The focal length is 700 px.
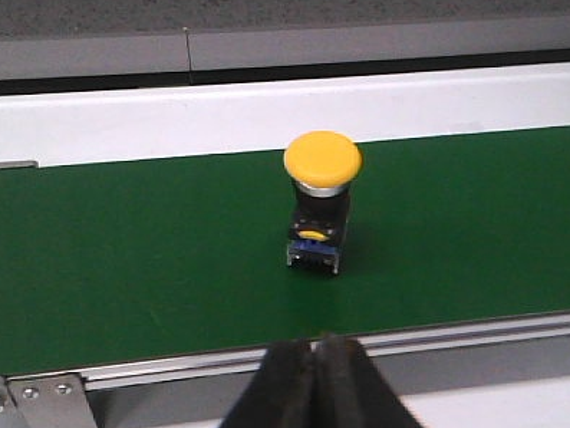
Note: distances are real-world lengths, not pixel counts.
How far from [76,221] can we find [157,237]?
0.160 feet

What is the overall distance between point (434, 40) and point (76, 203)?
1.154 feet

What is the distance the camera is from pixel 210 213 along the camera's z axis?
419mm

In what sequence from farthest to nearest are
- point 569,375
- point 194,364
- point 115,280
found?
point 569,375, point 115,280, point 194,364

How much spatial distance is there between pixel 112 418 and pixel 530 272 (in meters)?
0.25

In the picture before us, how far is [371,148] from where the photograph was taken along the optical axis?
45.8 cm

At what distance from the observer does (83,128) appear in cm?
57.1

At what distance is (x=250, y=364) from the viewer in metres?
0.36

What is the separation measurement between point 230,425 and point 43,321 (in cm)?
30.1

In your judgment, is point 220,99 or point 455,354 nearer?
point 455,354

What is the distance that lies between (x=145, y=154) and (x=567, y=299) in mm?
328

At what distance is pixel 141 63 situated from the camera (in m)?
0.60

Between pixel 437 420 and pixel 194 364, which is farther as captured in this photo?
pixel 437 420

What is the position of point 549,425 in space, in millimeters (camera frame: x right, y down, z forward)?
(152, 122, 400)

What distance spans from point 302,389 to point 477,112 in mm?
526

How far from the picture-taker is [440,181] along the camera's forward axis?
1.434ft

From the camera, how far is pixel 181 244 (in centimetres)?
40.2

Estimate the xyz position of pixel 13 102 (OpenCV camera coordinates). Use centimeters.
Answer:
(-22.2, -9.1, 59.1)

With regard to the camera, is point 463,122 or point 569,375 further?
point 463,122

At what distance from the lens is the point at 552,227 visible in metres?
0.41

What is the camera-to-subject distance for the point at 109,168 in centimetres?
44.3

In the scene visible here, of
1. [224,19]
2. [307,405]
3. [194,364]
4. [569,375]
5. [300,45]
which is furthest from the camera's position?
[300,45]

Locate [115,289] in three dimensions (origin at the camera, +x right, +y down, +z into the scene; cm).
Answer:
(-9.0, 4.0, 37.9)
